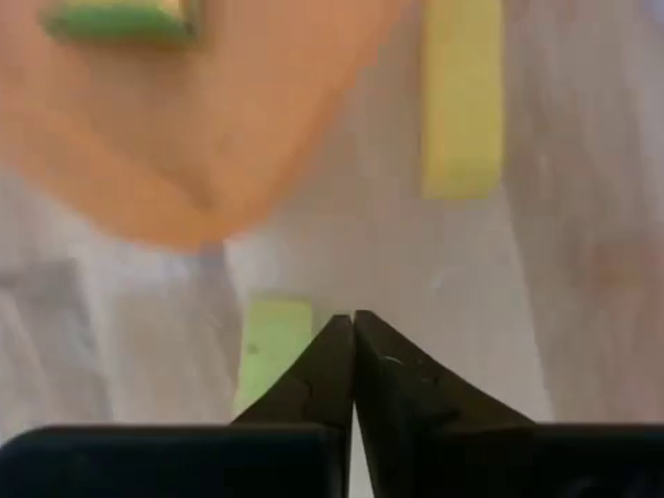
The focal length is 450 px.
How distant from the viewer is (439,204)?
134 millimetres

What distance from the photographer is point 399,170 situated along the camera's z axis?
133 millimetres

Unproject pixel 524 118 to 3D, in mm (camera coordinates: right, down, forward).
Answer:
(57, -39, 136)

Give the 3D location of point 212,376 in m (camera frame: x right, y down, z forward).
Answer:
(-0.035, 0.037, 0.129)

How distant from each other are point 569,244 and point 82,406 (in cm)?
15.2

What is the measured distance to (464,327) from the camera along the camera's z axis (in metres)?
0.14

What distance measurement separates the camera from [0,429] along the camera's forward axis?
0.408 feet

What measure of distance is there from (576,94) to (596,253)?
0.05 m

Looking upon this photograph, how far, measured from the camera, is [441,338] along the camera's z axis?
13.4 centimetres

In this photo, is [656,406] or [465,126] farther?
[656,406]

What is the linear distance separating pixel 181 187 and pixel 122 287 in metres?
0.03

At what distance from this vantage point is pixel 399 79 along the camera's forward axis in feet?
0.43

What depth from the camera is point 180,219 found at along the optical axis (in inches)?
5.04

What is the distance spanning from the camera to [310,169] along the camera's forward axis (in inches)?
5.15

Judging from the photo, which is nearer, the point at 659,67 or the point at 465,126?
the point at 465,126

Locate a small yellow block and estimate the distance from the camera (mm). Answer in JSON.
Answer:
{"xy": [273, 352], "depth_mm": 124}
